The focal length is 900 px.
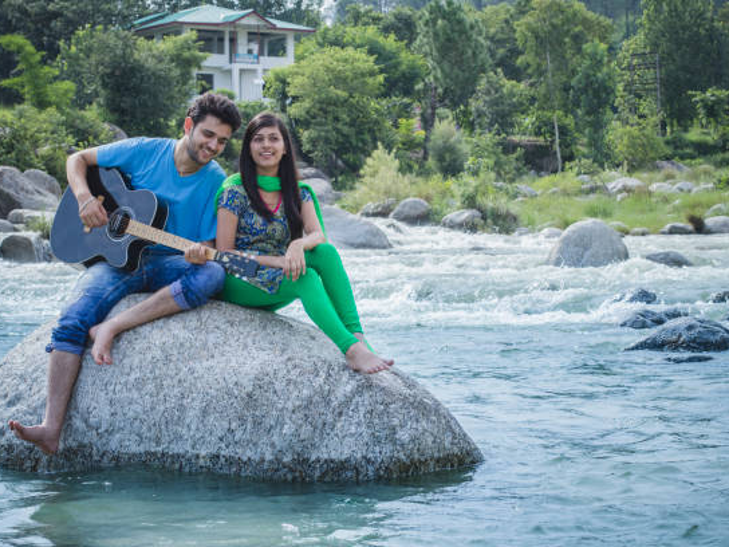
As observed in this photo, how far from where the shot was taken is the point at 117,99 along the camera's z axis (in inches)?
1399

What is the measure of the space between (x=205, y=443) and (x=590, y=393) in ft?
11.0

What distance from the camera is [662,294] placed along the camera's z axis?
12.5 m

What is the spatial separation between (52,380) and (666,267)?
12207 millimetres

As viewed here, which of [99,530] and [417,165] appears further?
[417,165]

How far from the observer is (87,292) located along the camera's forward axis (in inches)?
192

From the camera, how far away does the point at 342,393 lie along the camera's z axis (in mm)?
4561

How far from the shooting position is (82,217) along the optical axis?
4888 mm

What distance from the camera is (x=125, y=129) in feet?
117

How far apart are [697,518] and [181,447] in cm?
250

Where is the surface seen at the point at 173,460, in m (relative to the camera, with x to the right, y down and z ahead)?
(-0.97, 0.95, 4.59)

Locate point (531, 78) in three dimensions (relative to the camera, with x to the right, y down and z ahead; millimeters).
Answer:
(9822, -11478, 52645)

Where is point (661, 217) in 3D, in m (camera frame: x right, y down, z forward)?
(7.99, -1.50, 24.00)

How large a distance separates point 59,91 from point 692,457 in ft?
110

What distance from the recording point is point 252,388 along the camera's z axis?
4570 mm

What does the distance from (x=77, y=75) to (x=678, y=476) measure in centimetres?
3903

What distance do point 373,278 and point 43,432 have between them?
10561 mm

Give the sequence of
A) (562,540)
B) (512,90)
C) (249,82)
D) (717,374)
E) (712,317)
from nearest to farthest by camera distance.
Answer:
(562,540)
(717,374)
(712,317)
(512,90)
(249,82)

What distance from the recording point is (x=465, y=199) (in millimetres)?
25827

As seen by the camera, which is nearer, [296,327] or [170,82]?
[296,327]

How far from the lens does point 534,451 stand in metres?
5.15

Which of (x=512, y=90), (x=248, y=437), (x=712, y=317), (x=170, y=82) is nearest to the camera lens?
(x=248, y=437)

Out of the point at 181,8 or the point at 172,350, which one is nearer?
the point at 172,350
